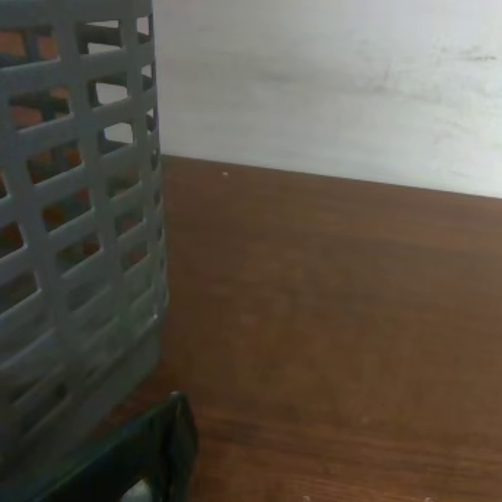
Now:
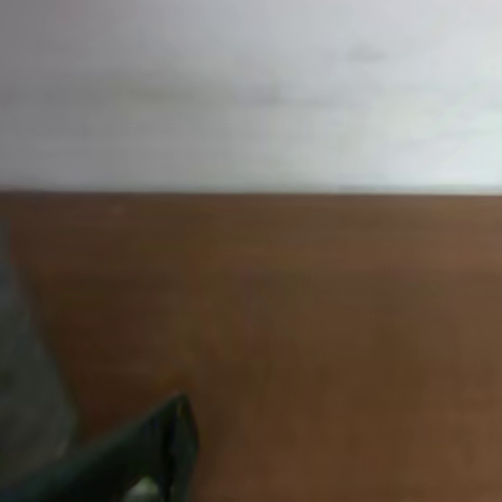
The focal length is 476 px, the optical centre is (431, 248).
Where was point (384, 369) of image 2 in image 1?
[458, 328]
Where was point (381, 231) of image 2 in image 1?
[466, 222]
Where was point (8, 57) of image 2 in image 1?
[175, 36]
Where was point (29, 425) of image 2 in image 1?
[147, 258]
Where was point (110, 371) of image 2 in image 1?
[202, 287]
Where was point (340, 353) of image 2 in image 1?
[416, 308]
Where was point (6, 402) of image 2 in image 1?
[138, 222]
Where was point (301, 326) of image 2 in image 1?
[381, 281]
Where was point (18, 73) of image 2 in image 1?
[179, 50]
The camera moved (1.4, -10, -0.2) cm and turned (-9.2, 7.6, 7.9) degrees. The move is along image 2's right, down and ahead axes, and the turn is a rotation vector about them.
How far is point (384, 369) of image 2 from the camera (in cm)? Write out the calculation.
In image 1: (458, 328)
Lens distortion: small
Without the rotation = (458, 328) rotated by (9.2, -7.6, -7.9) degrees = (400, 251)
Disparity in y = 251 - 369 = -118 px
Pixels from centre = 251 - 248 = 3 px
Depth = (focal length * move down - pixels from centre * move ahead) / disparity = (476 * (-10) - 3 * (-0.2)) / (-118) = (-4760 - (-0.6)) / (-118) = -4759.4 / (-118) = 40.3 cm
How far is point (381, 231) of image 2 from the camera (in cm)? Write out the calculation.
In image 1: (466, 222)
Lens distortion: small
Without the rotation = (466, 222) rotated by (9.2, -7.6, -7.9) degrees = (394, 144)
Disparity in y = 144 - 231 = -87 px
Pixels from centre = 144 - 248 = -104 px
Depth = (focal length * move down - pixels from centre * move ahead) / disparity = (476 * (-10) - (-104) * (-0.2)) / (-87) = (-4760 - 20.8) / (-87) = -4780.8 / (-87) = 55.0 cm
